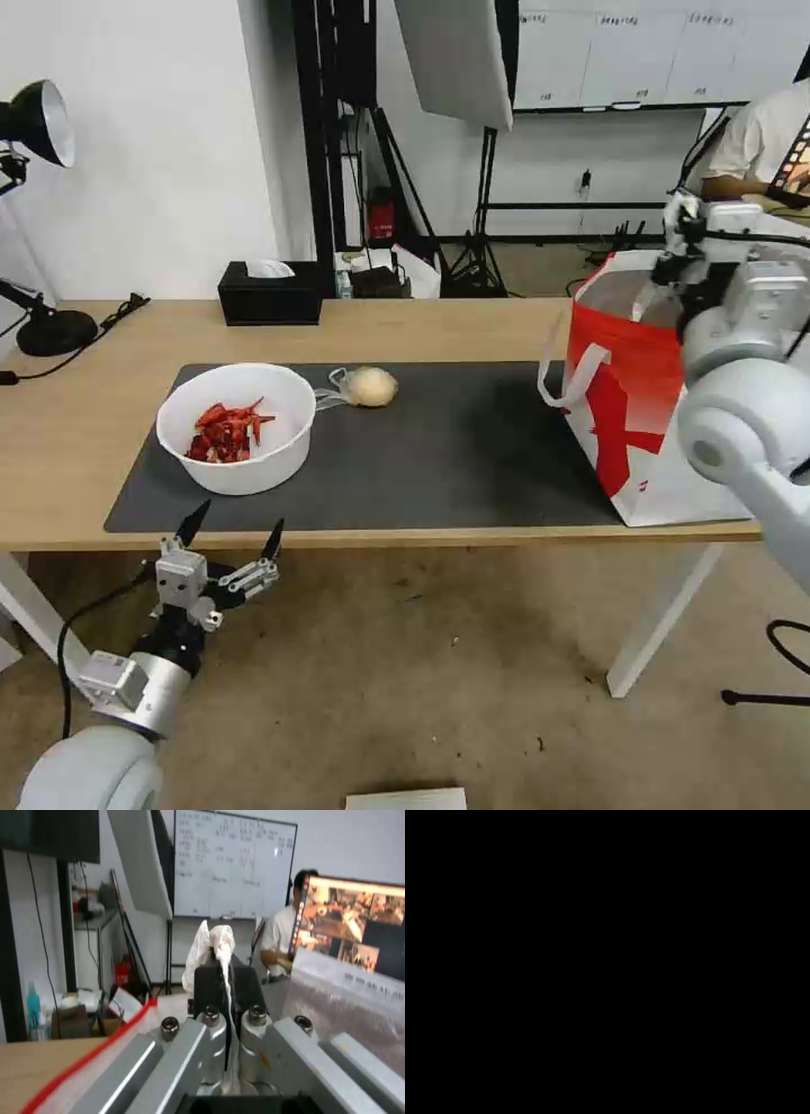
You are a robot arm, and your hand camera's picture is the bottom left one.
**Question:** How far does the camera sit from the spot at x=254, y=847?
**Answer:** 2.69m

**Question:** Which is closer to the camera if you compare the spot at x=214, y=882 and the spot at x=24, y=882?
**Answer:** The spot at x=24, y=882

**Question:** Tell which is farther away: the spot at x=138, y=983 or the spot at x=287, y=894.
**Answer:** The spot at x=287, y=894

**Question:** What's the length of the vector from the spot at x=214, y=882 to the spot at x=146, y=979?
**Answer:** 1.35m

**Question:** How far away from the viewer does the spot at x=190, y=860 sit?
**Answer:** 2.52m

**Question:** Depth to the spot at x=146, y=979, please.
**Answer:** 2.86m

